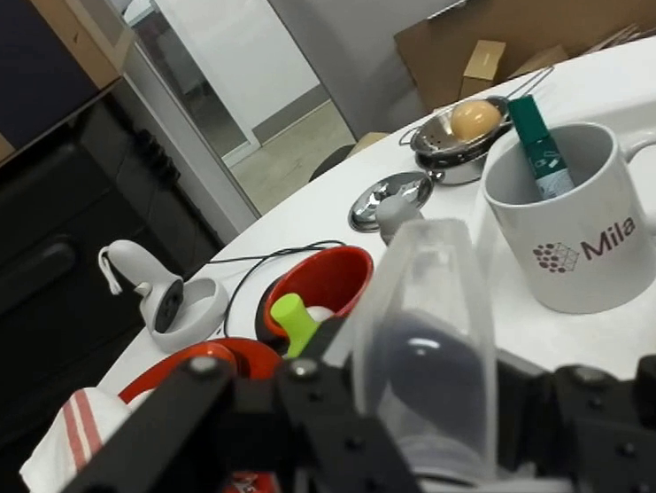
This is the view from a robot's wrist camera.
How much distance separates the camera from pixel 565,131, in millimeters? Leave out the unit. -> 458
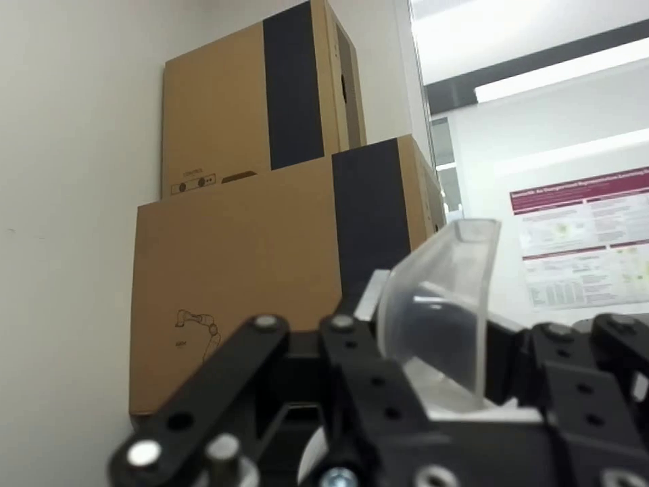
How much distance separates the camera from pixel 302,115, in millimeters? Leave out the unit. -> 1334
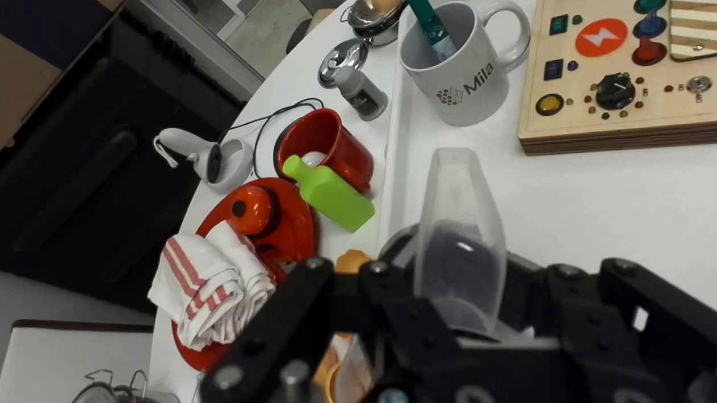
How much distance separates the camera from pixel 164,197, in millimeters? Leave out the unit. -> 1064
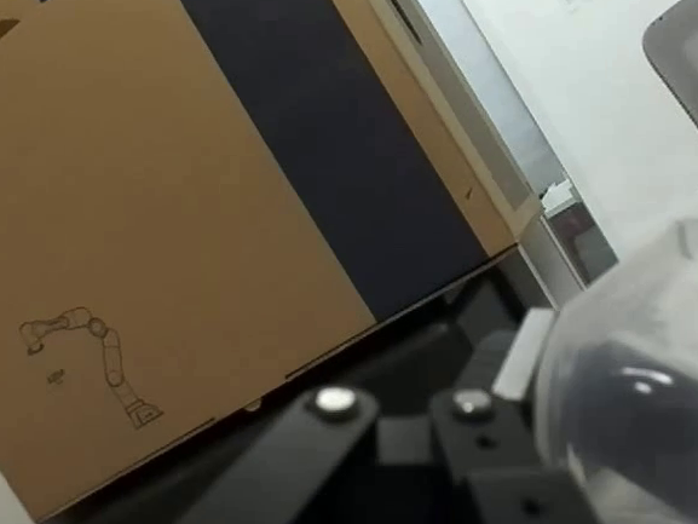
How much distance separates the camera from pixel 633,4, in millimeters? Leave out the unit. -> 3358
